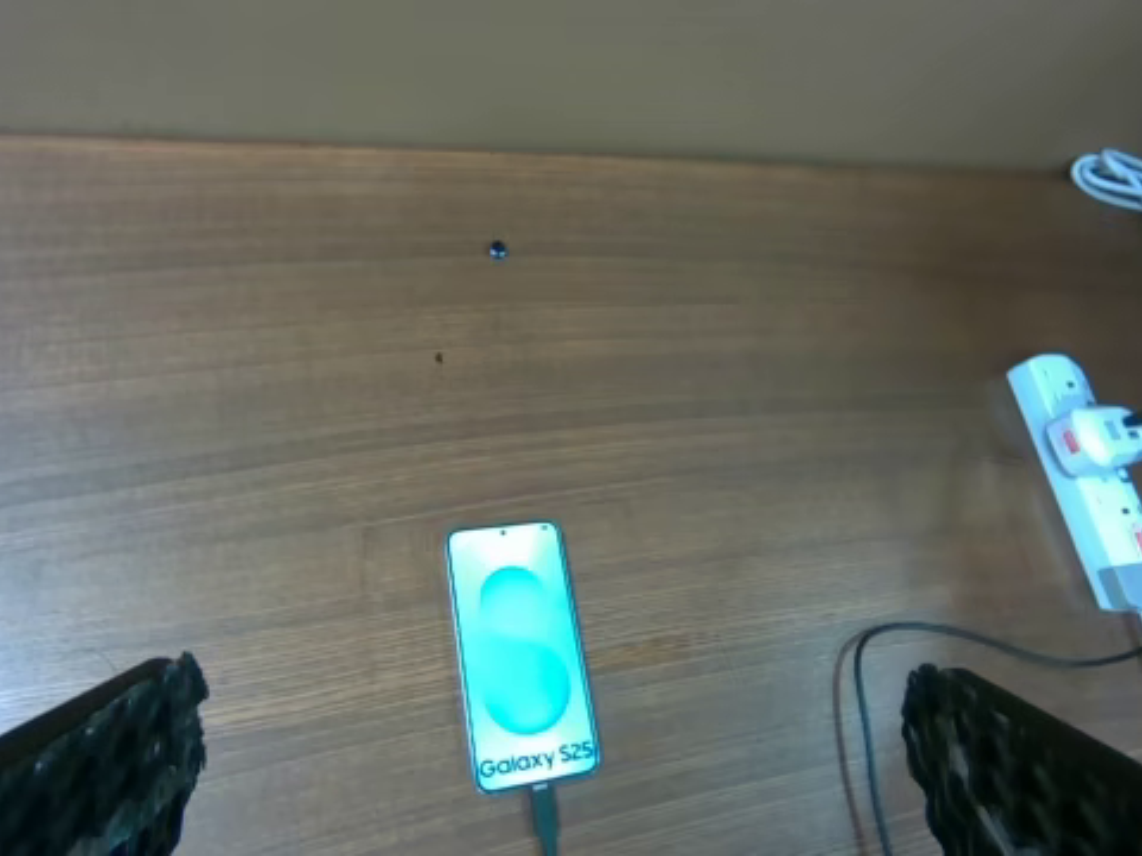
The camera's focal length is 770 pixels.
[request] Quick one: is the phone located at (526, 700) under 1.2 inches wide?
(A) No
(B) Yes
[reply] A
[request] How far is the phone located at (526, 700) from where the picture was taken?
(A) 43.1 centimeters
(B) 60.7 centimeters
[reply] A
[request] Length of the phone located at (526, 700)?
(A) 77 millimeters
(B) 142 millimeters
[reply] B
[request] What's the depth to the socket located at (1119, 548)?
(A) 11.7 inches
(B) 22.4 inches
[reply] B
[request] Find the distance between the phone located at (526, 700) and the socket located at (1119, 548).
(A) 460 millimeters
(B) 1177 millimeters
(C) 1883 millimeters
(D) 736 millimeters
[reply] A
